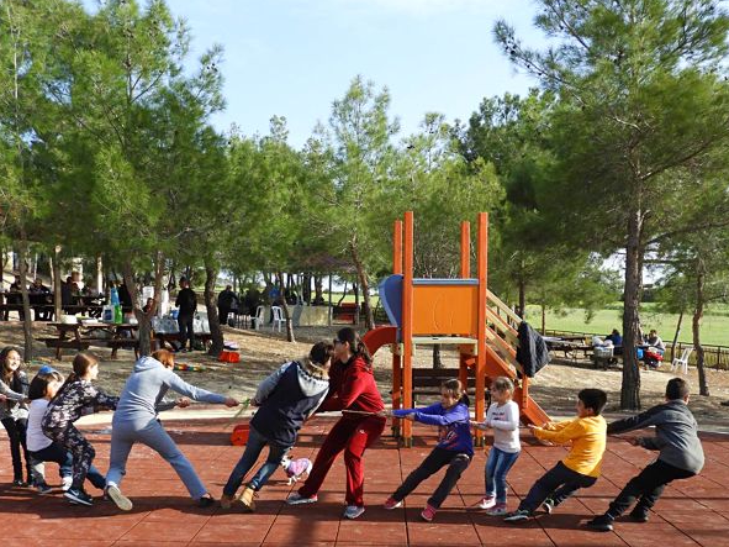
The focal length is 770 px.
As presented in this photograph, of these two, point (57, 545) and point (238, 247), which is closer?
point (57, 545)

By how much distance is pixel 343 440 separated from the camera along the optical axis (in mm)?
6366

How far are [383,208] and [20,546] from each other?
48.1 ft

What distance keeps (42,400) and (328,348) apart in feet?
8.18

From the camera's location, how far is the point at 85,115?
49.8 feet

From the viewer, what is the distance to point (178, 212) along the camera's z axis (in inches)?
602

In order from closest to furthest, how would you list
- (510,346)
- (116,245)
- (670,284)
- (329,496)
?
(329,496), (510,346), (116,245), (670,284)

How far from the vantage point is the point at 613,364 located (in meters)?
25.3

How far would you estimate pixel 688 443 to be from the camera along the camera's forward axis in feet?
19.6

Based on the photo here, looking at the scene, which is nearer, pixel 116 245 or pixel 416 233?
pixel 116 245

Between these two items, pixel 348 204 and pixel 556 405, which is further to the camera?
pixel 348 204

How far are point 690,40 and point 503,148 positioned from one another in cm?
1456

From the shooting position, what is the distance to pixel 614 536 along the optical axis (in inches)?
231

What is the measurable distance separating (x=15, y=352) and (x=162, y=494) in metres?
1.89

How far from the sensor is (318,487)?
664cm

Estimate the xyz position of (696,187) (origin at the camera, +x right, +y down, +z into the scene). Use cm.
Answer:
(609, -159, 1427)

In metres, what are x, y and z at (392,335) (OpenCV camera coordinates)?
(0.37, 0.81, 10.09)

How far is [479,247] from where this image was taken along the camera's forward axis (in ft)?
30.9

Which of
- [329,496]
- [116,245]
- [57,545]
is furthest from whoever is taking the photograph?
[116,245]

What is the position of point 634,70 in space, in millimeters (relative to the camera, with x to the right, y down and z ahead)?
(4645, -3480, 13336)

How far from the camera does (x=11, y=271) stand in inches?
2085

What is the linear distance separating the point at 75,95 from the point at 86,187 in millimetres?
1844

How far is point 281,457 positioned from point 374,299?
2071 inches
